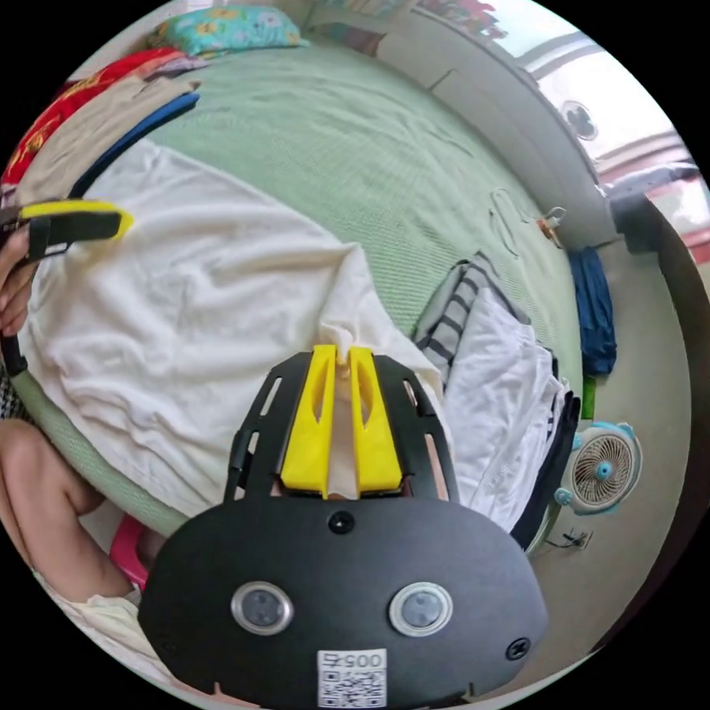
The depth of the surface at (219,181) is 0.157 m.
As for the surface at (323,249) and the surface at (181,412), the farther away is the surface at (323,249).
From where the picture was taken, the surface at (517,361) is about 0.219 m away.
